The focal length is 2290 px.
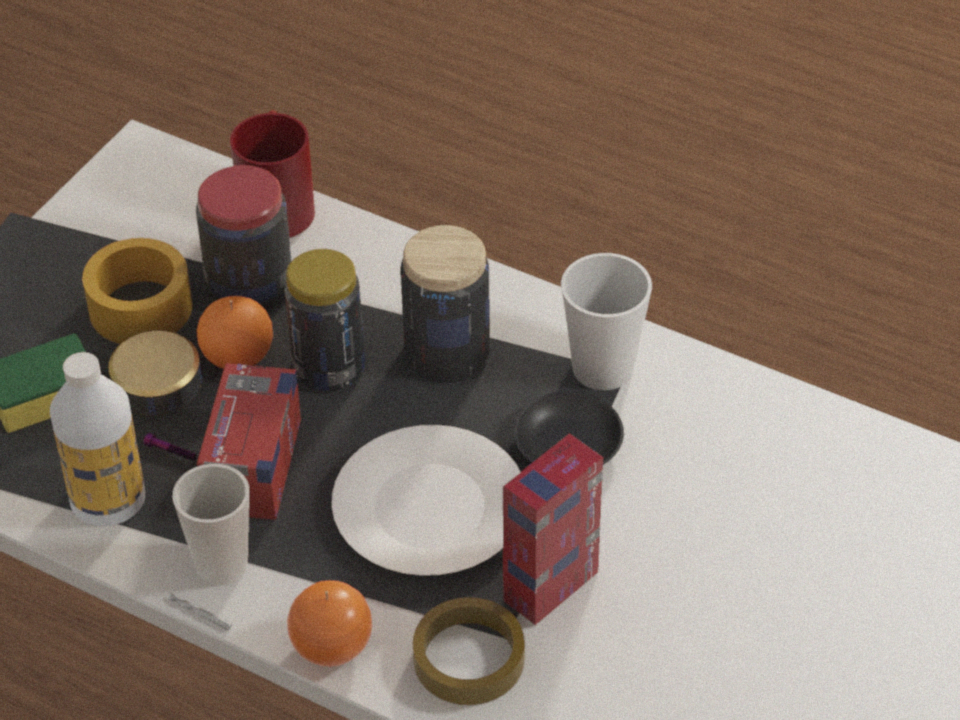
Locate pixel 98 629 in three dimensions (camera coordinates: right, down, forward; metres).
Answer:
(-0.501, 0.354, 3.009)

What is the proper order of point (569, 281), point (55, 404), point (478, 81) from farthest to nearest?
point (478, 81)
point (569, 281)
point (55, 404)

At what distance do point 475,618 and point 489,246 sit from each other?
156.7 centimetres

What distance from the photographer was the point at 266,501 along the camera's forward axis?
6.730 feet

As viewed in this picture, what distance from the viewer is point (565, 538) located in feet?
6.358

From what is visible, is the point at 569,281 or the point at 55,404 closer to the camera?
the point at 55,404

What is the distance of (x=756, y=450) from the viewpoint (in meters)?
2.121

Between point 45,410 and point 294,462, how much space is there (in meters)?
0.242

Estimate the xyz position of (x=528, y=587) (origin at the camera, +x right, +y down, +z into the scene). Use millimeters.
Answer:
(41, 194, 1955)

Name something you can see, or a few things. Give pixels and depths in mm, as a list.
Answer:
- bowl [565,419]: 2143 mm

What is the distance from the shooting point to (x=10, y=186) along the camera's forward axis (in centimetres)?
360.4

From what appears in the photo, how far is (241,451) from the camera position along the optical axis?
203.3 centimetres

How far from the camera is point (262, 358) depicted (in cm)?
218.7

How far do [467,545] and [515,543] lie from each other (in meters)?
0.115

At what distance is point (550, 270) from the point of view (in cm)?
346.0

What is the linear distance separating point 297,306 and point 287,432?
0.380 feet

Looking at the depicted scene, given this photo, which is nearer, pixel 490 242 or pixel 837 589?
pixel 837 589

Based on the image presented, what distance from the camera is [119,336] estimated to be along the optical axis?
221.6cm
